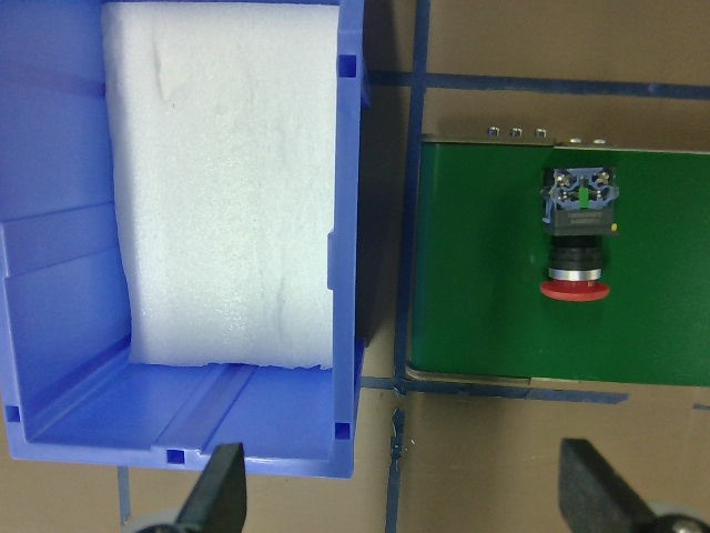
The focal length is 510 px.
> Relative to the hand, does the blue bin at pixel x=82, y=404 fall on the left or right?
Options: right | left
left
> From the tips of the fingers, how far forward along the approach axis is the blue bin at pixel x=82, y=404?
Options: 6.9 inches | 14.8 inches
6.9 inches
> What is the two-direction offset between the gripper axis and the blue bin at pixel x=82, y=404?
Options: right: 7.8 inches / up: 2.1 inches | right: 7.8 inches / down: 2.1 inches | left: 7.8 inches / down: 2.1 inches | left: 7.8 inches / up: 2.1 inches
left: 7.8 inches / down: 2.1 inches
